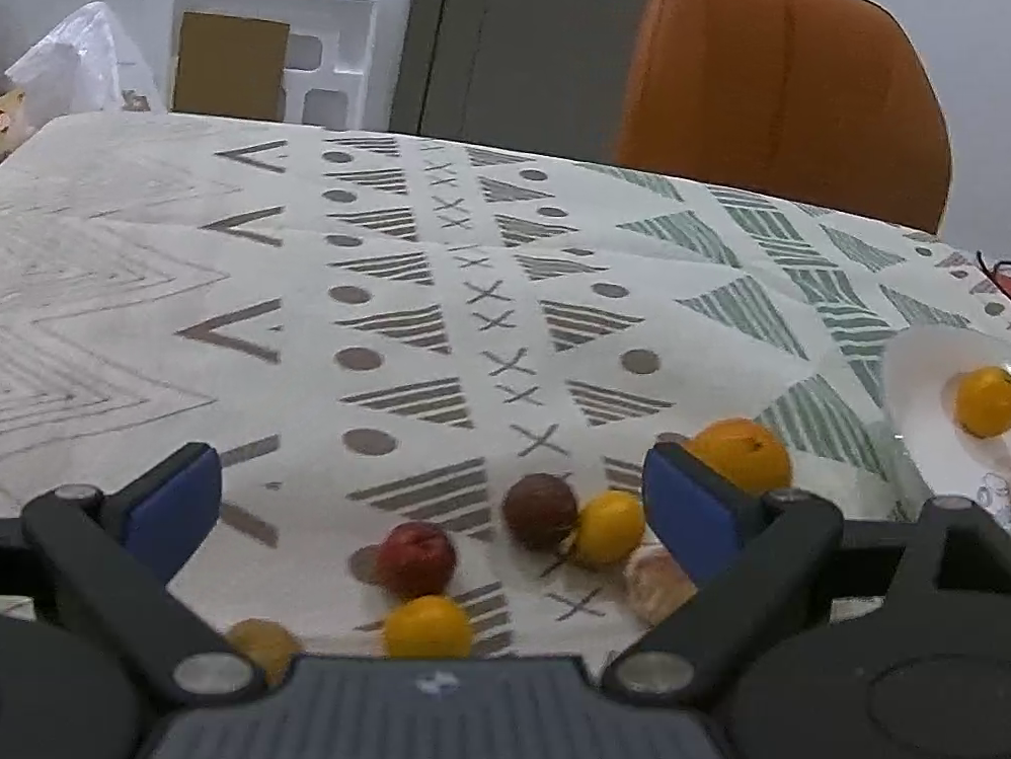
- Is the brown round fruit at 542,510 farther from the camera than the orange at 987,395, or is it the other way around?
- The orange
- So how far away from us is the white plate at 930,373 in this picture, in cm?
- 33.1cm
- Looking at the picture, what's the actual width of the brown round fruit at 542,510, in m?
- 0.025m
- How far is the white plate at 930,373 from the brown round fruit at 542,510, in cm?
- 24.8cm
